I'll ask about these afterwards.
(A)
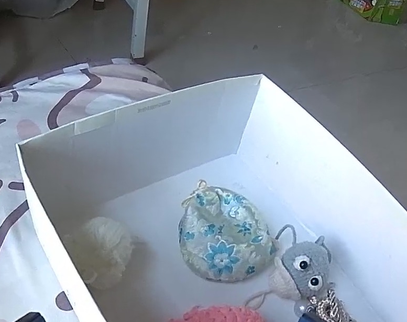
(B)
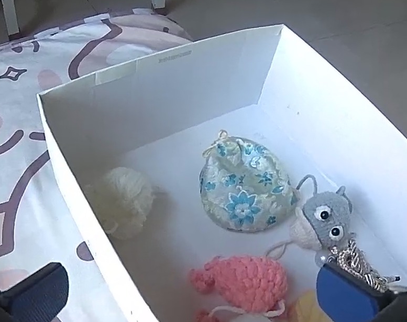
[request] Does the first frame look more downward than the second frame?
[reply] no
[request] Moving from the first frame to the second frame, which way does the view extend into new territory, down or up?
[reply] down
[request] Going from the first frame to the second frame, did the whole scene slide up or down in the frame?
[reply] up
